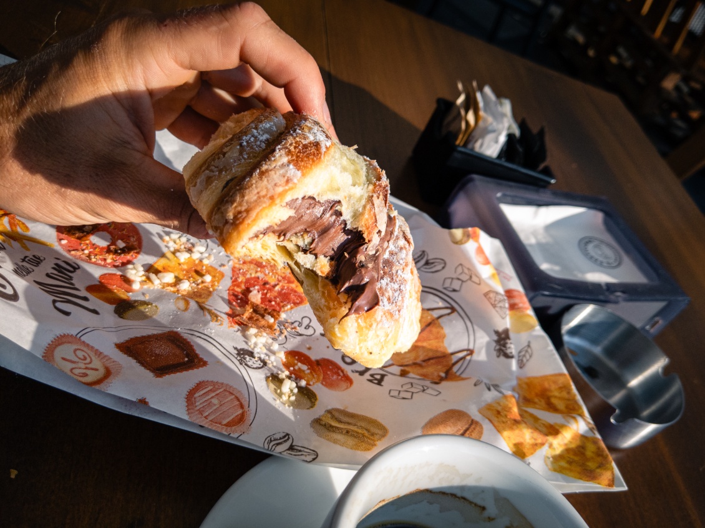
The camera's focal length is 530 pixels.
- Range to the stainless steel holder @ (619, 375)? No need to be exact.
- 325mm
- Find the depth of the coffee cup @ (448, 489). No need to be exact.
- 192mm
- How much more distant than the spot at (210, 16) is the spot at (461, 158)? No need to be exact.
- 136mm
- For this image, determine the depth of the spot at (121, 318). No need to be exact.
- 244mm
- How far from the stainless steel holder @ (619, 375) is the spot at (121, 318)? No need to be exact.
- 285mm
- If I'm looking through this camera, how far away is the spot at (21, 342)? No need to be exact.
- 213mm
